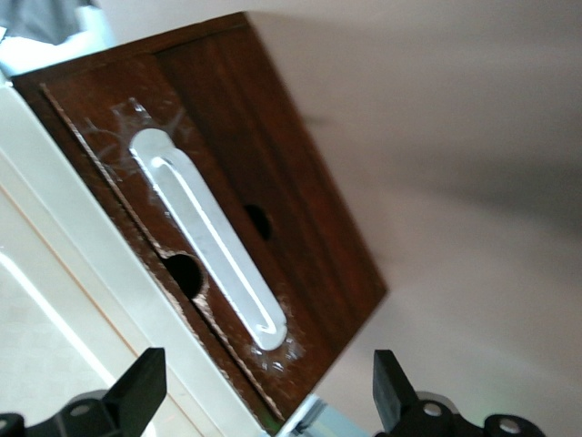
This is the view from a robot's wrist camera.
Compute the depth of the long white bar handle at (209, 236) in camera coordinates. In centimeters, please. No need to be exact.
Approximately 28 centimetres.

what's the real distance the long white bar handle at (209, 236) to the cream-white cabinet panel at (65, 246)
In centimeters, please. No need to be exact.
Approximately 11 centimetres.

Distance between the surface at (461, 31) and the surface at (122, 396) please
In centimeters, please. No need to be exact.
Approximately 27 centimetres.

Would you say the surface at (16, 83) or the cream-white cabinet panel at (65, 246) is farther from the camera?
The cream-white cabinet panel at (65, 246).

